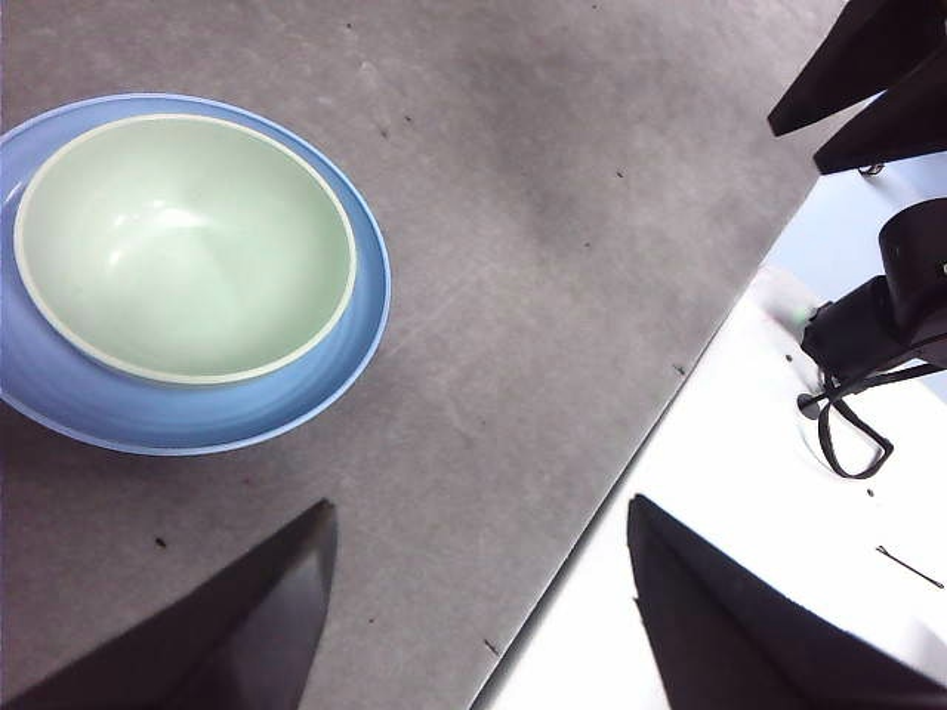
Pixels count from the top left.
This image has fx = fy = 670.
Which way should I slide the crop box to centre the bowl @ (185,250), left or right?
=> Left
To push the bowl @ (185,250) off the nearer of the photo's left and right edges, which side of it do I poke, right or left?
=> Right
